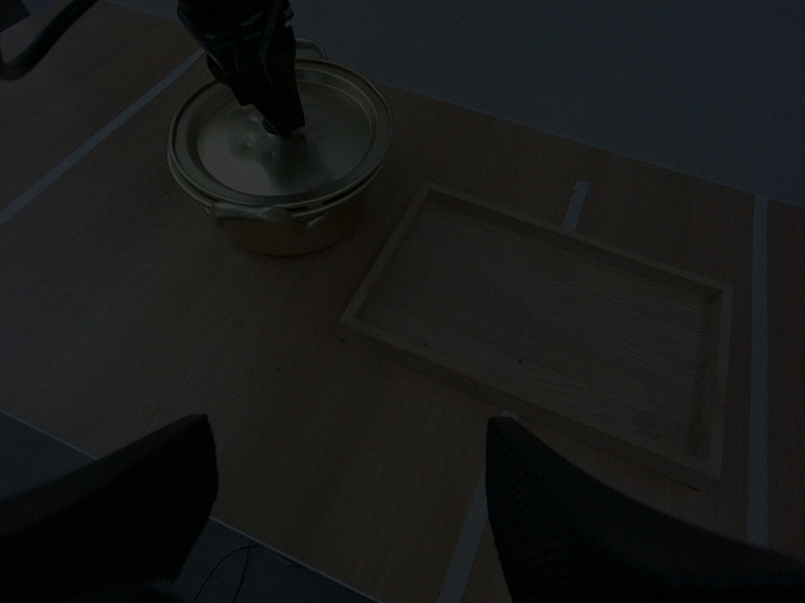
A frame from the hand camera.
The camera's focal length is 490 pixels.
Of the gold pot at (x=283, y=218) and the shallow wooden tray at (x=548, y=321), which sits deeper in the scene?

The shallow wooden tray

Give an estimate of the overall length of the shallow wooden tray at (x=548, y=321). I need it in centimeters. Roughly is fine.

26 cm

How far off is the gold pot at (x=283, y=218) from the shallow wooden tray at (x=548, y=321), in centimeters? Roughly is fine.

20 cm

